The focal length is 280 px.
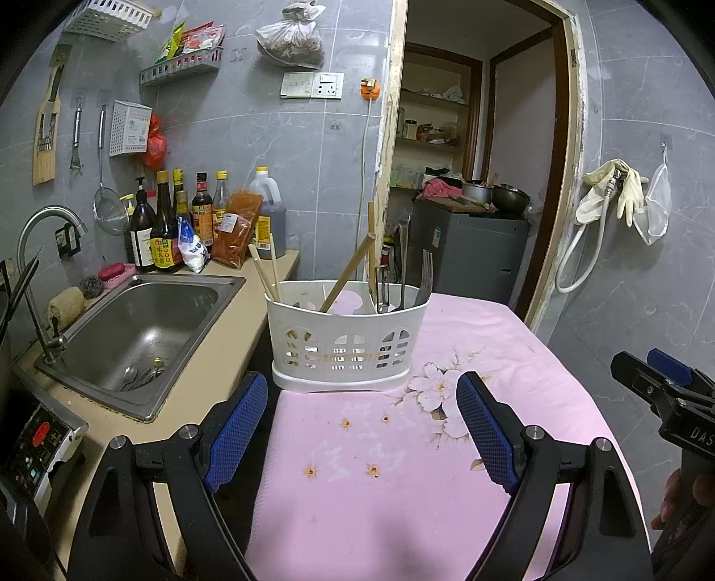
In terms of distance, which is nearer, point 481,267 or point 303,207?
point 303,207

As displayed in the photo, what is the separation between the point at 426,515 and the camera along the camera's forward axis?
19.0 cm

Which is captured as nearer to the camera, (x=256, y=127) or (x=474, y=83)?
(x=256, y=127)

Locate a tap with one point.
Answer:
(22,242)

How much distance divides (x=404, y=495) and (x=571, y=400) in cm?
31.2

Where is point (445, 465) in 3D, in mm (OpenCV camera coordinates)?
(91, 172, 242)

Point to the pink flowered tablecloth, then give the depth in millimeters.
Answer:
(380,483), 224 millimeters

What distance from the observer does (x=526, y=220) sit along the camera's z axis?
1.169 m

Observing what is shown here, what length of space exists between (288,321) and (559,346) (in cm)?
113.6

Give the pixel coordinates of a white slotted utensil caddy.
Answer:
(346,347)

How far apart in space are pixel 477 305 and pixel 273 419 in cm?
48.7

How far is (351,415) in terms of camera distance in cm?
30.1

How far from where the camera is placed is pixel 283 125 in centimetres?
62.5

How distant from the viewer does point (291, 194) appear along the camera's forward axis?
72.3 centimetres

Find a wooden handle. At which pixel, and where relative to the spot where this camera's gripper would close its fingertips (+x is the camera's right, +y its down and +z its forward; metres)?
(345, 278), offset (-0.012, -0.055, 0.107)

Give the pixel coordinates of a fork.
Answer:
[425,277]

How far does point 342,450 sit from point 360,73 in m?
0.843

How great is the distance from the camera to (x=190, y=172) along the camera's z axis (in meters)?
0.657

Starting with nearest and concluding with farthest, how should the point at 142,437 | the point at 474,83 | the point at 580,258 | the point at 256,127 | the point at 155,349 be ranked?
the point at 142,437 → the point at 155,349 → the point at 256,127 → the point at 580,258 → the point at 474,83

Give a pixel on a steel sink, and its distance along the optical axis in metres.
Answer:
(139,331), 0.531 metres

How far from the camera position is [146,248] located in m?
0.548

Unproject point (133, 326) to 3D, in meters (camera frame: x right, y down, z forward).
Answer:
(-0.566, 0.063, 0.515)

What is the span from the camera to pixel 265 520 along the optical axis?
0.570 feet
